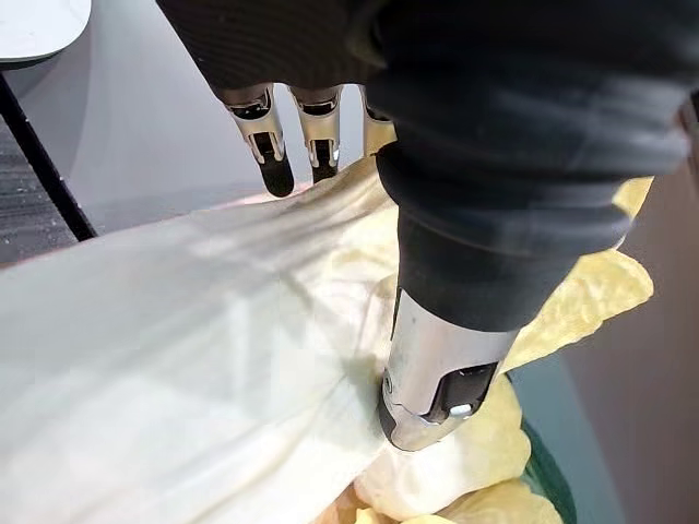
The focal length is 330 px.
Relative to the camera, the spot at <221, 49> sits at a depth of 7.9 cm.
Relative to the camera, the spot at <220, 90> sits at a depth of 10.5 cm.
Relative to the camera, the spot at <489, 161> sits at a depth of 5.4 cm.
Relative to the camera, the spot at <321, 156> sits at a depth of 16.1 cm.
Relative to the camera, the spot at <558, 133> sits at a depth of 4.8 cm.
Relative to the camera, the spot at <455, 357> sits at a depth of 8.9 cm.
